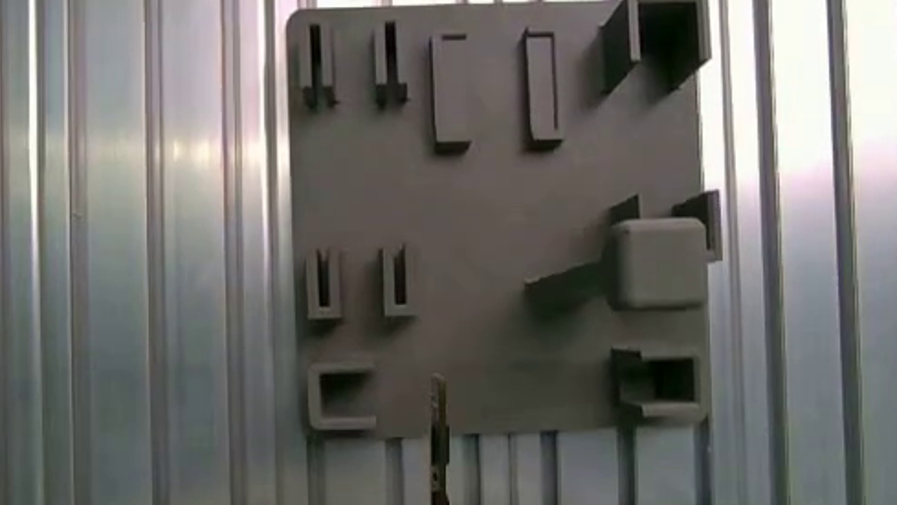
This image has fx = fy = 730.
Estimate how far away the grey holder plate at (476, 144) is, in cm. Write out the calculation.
Physical size ≈ 21.4 cm
Edges: (493, 6), (516, 430)
Apparent size = √((516 − 493)² + (430 − 6)²) = 425 px
Depth = focal length × physical size ÷ apparent size = 730 × 21.4 ÷ 425 = 36.8 cm
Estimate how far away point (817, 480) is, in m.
0.372
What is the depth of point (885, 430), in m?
0.373
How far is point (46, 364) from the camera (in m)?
0.366
